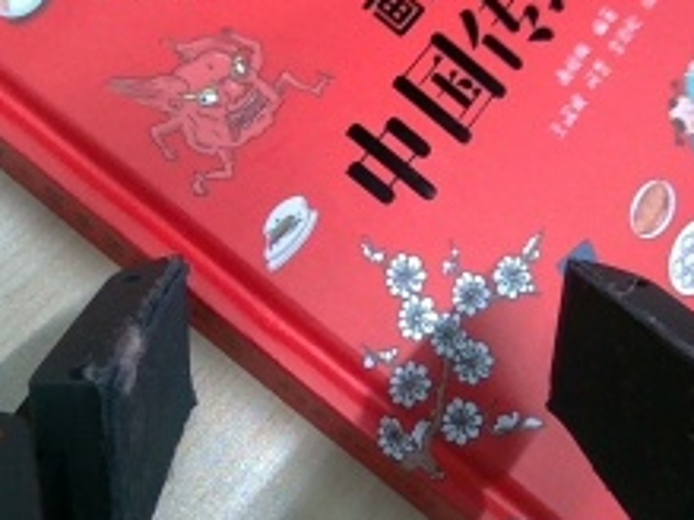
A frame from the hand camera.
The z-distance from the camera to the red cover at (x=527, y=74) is 4.8 in.
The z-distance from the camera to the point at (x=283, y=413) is 4.3 in.
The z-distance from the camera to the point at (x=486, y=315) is 4.1 in.
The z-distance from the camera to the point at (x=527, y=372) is 4.1 in.
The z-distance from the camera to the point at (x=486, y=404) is 3.9 in.
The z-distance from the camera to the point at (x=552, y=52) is 5.0 in.
